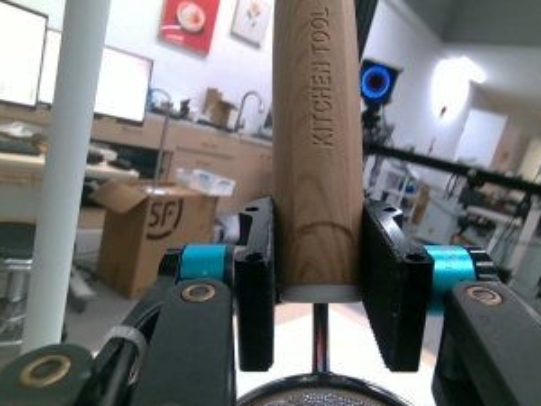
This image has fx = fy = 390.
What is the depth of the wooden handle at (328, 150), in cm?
9.4
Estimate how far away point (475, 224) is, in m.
5.321
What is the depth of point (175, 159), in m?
2.993
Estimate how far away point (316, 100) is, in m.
0.094
